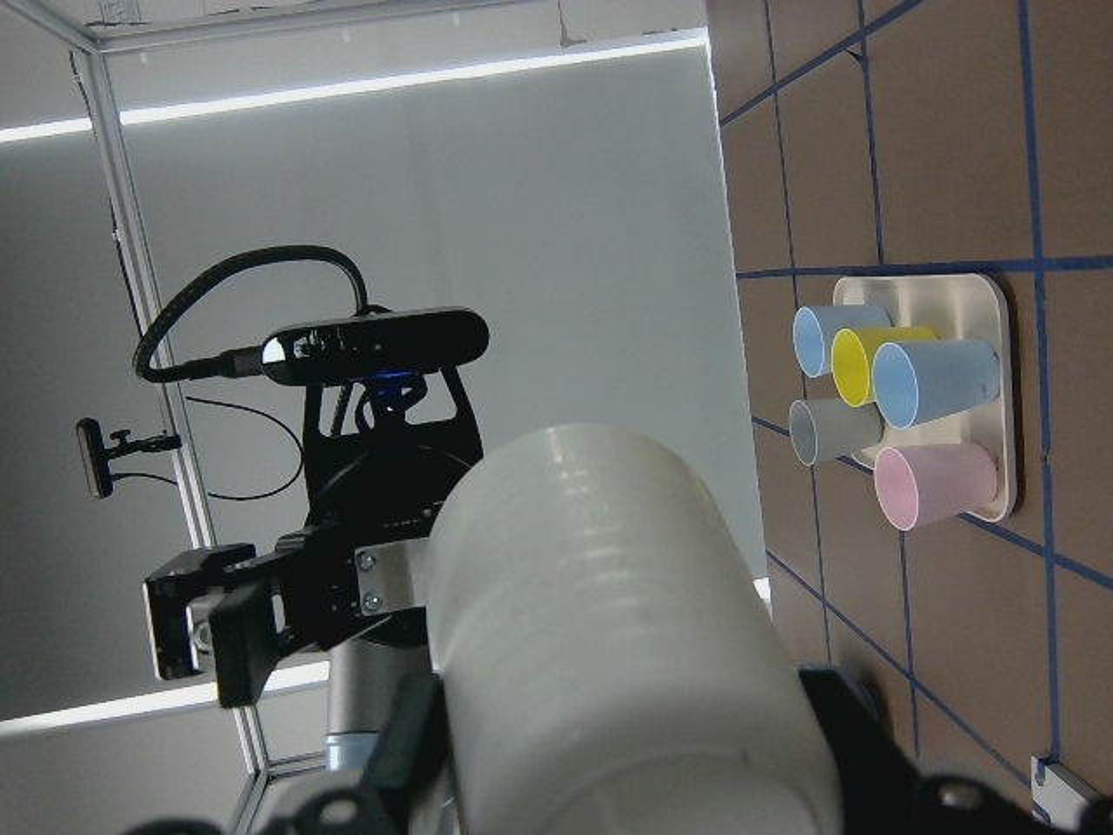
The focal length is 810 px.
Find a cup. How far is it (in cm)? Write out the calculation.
Position in the image: (926, 486)
Edge pixels: (934, 446), (938, 521)
Size in pixels = √((938 − 934)² + (521 − 446)²) = 75 px
Actual size ≈ 6.6 cm
Depth = focal length × actual size ÷ size in pixels = 810 × 6.6 ÷ 75 = 71.3 cm
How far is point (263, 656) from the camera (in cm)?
21.3
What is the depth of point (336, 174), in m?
2.180
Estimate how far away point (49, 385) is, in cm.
221.3
